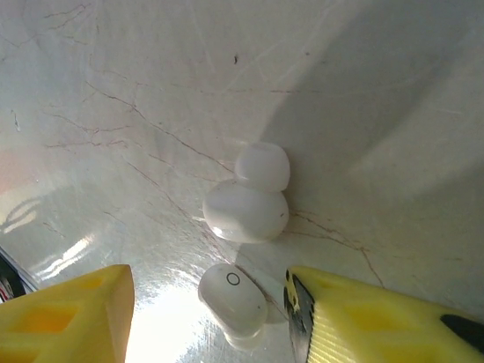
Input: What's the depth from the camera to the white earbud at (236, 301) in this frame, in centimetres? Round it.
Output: 10
